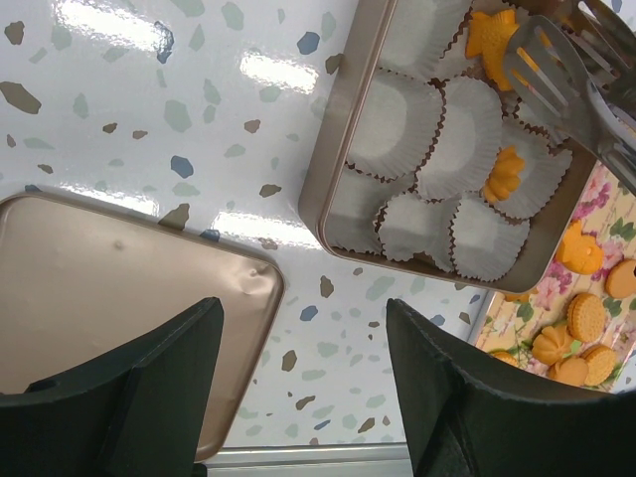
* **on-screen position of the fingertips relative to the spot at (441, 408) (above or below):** Above.
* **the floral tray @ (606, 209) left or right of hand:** Right.
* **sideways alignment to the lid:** Left by 6 inches.
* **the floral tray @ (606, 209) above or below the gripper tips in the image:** Above.
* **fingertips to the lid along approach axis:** 3 inches.
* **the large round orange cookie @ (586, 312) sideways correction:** Right by 10 inches.
